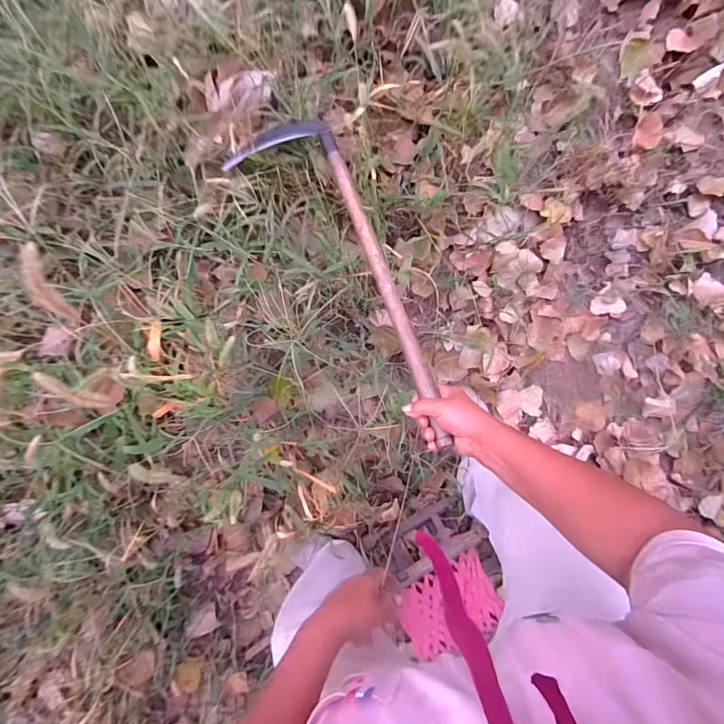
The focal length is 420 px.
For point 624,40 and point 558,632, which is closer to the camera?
point 558,632

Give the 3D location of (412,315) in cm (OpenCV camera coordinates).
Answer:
(12.2, -11.4, 103.5)

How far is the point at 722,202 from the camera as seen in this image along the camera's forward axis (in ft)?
3.303

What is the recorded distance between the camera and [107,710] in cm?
92.4

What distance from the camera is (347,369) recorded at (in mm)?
962

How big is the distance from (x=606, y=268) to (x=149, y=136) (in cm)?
103.0

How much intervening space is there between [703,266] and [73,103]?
1314 millimetres

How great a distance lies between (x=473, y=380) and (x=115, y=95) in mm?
898

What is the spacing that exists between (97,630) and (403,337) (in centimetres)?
100.6

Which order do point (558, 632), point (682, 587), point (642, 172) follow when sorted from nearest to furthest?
1. point (682, 587)
2. point (558, 632)
3. point (642, 172)

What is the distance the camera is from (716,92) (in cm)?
101.0

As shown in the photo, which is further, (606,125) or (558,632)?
(606,125)

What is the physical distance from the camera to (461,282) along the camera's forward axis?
0.950m

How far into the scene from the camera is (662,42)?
3.358ft

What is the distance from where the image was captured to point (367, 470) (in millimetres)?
977

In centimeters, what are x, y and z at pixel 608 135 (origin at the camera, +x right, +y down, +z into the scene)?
(57.5, -52.9, 99.3)

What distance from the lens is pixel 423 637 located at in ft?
2.990

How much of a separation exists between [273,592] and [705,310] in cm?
124.3

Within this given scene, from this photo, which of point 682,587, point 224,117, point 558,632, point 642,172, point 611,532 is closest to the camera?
point 682,587

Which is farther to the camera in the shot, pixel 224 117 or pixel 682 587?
pixel 224 117

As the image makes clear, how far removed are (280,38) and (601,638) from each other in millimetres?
966

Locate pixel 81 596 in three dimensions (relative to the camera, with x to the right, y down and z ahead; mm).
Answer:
(-637, 533, 964)

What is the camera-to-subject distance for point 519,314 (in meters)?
1.006
